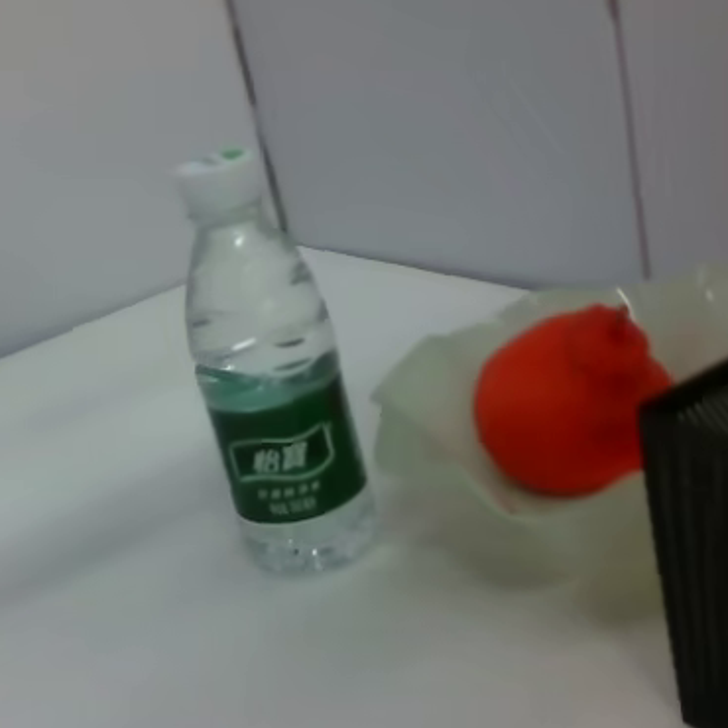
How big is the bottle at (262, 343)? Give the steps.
Actual span ≈ 17.7 cm
Opposite edges: (218, 154), (316, 570)
Span in pixels = sqrt((316 - 218)^2 + (570 - 154)^2) = 427 px
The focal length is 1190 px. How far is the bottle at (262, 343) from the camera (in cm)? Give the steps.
Depth = focal length * actual span / span in pixels = 1190 * 17.7 / 427 = 49.3 cm
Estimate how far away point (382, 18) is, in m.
0.795
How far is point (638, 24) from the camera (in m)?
0.612
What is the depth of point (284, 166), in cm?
99.2
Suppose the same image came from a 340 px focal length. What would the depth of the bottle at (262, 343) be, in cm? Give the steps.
Depth = focal length * actual span / span in pixels = 340 * 17.7 / 427 = 14.1 cm
